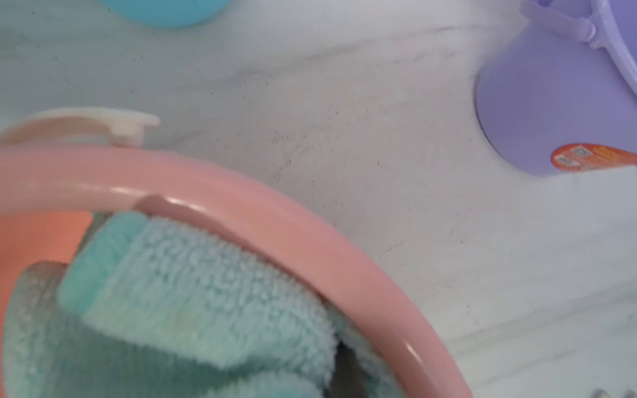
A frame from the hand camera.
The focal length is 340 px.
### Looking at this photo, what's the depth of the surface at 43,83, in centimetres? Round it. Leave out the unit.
31

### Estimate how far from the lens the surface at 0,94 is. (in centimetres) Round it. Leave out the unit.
30

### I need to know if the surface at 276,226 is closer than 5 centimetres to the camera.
Nope

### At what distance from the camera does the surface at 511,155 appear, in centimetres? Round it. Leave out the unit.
40

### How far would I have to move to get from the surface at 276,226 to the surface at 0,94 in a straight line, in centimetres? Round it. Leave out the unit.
37

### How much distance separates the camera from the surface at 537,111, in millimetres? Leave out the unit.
334

